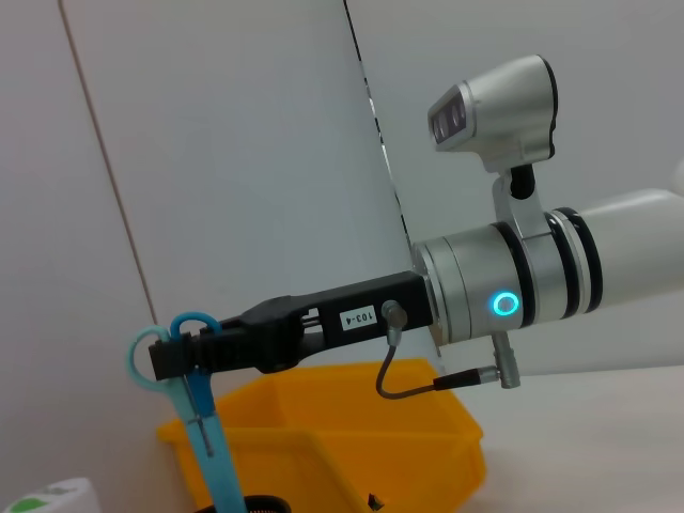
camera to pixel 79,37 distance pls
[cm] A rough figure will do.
55 cm
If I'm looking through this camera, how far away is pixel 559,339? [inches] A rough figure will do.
30 in
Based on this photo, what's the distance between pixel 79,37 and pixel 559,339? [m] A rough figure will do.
0.60 m
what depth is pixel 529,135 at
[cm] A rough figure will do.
31 cm
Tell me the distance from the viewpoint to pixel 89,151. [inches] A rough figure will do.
21 in
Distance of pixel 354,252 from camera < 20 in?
no
